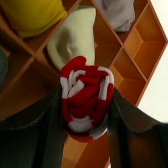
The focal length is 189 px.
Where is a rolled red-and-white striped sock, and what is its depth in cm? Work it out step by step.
Position in the image: (85, 97)
Edge pixels: (87, 65), (87, 142)
Size in the image = 142 - 65 = 77 px
Actual size ≈ 4.7 cm
Distance = focal length * actual size / size in the image = 189 * 4.7 / 77 = 11.5 cm
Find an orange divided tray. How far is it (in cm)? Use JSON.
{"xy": [149, 38], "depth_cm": 32.8}
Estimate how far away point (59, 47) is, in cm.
19.7
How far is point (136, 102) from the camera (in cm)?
27.3
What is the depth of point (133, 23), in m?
0.249
